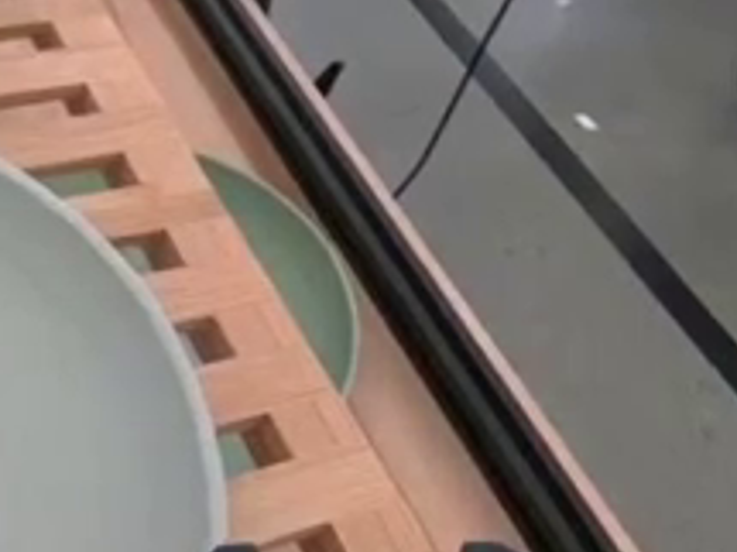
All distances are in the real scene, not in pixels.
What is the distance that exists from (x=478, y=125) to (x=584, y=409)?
644mm

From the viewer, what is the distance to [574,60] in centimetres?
227.6

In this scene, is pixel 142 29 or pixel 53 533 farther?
pixel 142 29

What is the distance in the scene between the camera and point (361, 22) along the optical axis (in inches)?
87.52

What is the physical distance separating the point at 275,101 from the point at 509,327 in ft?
3.95

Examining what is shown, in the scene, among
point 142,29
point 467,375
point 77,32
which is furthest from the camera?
point 142,29

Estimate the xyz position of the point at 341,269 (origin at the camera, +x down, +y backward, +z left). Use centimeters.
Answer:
(-0.2, -45.1, 1.2)

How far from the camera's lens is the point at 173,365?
0.18 meters

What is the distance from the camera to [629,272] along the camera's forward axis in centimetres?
186.9

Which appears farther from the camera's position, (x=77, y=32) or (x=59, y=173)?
(x=77, y=32)

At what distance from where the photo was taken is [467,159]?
1.99 meters

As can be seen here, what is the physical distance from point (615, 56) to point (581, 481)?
6.538ft

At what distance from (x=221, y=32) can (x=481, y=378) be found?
0.24m

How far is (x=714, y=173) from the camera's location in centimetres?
211.0

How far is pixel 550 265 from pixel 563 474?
1426 mm

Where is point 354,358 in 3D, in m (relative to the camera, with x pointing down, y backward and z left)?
(0.031, -0.418, 0.006)

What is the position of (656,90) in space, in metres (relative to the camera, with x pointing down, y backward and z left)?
(-0.350, -2.263, -0.549)

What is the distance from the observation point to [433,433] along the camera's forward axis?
1.442ft

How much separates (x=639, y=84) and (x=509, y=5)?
0.32 metres

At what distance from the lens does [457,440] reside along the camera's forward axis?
0.44 m

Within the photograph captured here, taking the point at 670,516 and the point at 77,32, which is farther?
the point at 670,516

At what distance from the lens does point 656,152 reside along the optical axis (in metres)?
2.12

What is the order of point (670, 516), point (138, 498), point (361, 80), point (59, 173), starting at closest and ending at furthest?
point (138, 498) < point (59, 173) < point (670, 516) < point (361, 80)
